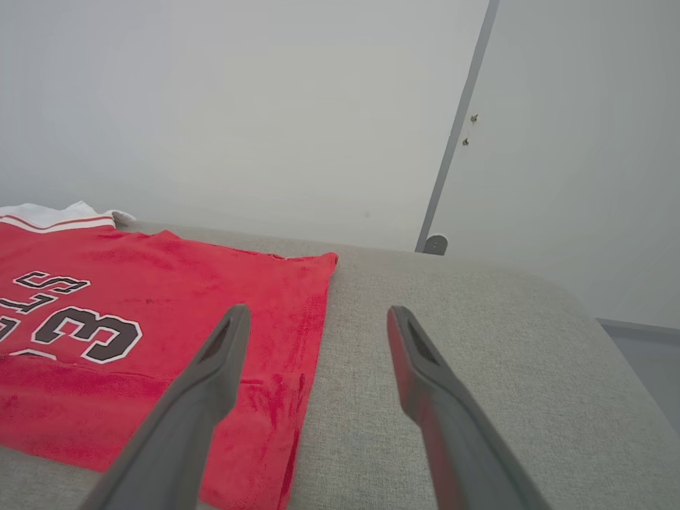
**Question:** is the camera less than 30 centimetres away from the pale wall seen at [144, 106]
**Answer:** no

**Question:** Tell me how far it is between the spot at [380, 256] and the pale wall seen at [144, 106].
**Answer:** 43.1 centimetres

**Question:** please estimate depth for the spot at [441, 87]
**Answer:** 52.4 centimetres

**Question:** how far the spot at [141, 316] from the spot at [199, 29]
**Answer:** 40.9 centimetres

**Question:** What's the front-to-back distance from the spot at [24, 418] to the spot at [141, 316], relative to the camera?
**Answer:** 8.4 centimetres

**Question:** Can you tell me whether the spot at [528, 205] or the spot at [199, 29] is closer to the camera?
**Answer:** the spot at [199, 29]

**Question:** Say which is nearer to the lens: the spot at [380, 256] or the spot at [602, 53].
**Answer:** the spot at [380, 256]

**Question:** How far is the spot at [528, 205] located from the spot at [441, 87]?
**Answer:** 31.0 centimetres

